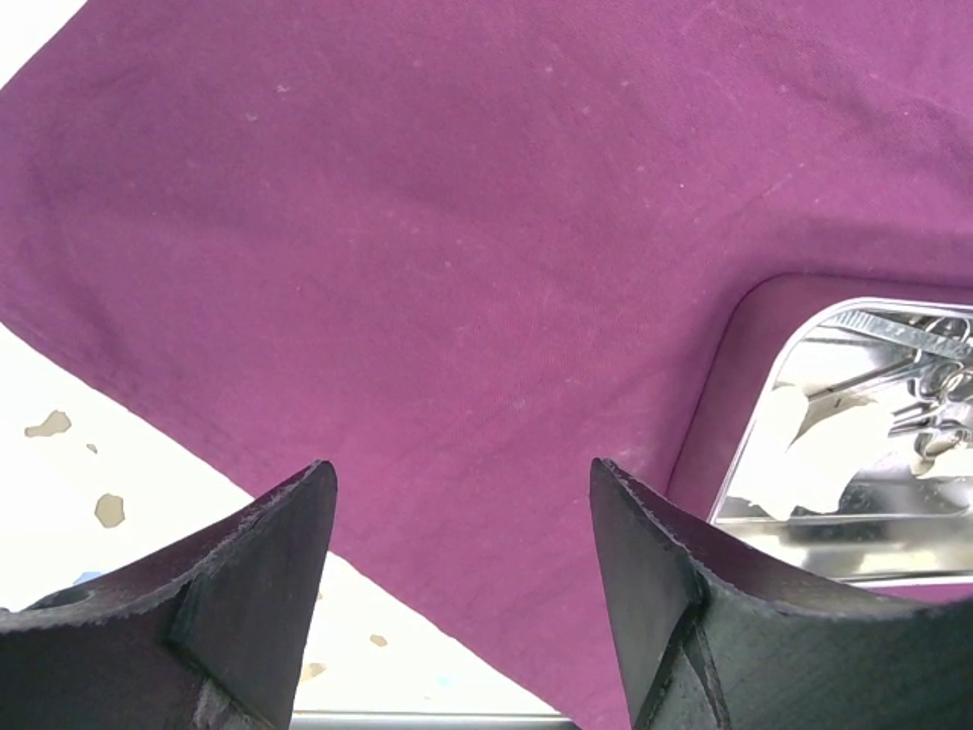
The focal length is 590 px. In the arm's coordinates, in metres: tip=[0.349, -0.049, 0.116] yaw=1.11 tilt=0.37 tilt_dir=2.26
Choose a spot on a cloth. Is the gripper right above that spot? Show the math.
Cloth: pixel (434, 247)
Spot straight below the gripper: (431, 309)
Error right in the image ≈ 0.002 m
Error up in the image ≈ 0.025 m
Image right, in the arm's axes = (cos(yaw), sin(yaw)) = (cos(1.11), sin(1.11)) = (0.445, 0.896)
Image up, in the arm's axes = (-sin(yaw), cos(yaw)) = (-0.896, 0.445)
Move = error right · image right + error up · image up = 0.002 · (0.445, 0.896) + 0.025 · (-0.896, 0.445) = (-0.022, 0.013) m
Goal = tip + move = (0.349, -0.049) + (-0.022, 0.013) = (0.327, -0.036) m
Length of the move = √((-0.022)² + 0.013²) = 0.026 m
Lined up (within 0.02 m)? 0.026 ≥ 0.02, so no
